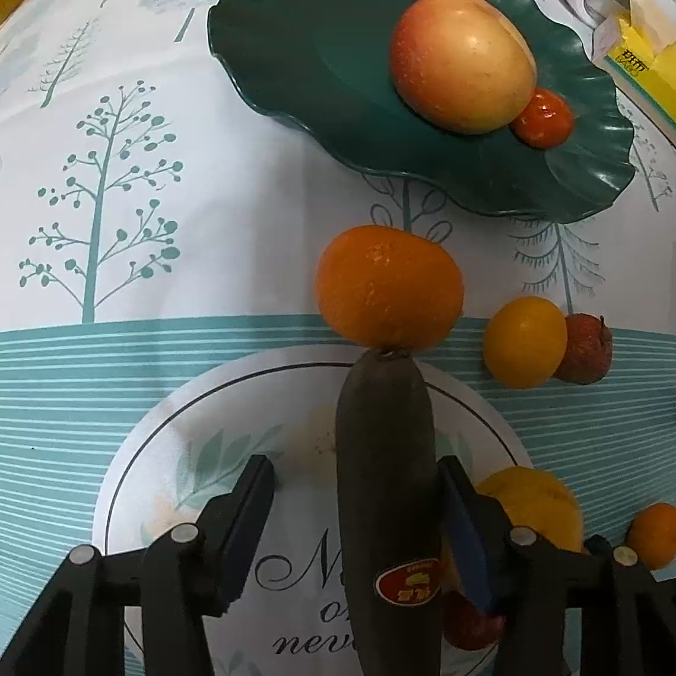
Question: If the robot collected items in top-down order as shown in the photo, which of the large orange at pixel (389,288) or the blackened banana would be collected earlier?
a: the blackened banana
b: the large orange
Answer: b: the large orange

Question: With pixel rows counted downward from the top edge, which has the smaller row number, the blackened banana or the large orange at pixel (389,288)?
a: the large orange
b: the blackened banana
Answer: a: the large orange

